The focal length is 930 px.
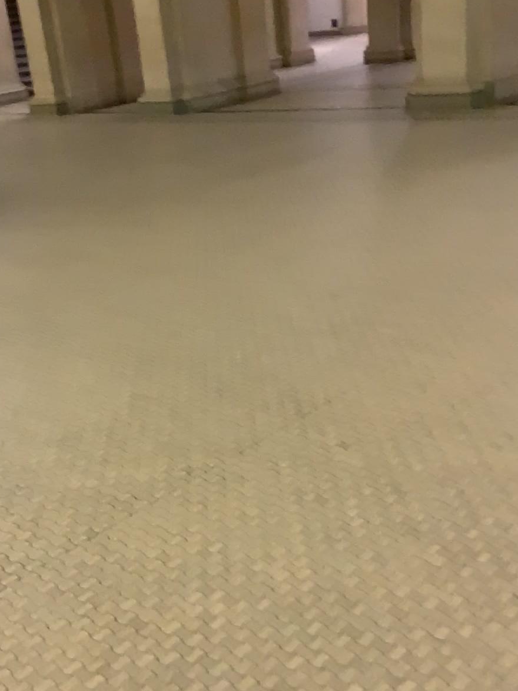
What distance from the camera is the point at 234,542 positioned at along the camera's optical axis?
2.49 metres

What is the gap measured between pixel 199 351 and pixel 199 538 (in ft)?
4.88

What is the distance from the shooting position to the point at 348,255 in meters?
5.04

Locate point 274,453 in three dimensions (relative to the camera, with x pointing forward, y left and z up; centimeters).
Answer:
(296, -5, -35)

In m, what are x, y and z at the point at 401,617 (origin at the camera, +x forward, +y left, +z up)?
(2.12, -0.33, -0.63)

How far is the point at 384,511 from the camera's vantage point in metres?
2.57

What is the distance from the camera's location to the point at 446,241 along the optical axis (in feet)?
16.7

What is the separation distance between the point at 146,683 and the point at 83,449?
4.13 feet

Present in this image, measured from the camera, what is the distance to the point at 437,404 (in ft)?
10.5

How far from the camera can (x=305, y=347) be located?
385 cm

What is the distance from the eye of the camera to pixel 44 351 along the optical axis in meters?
4.11

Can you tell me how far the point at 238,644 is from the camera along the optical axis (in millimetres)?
2079

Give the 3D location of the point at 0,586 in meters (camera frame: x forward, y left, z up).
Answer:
(2.38, 0.68, -0.63)

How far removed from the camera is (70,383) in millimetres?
3726
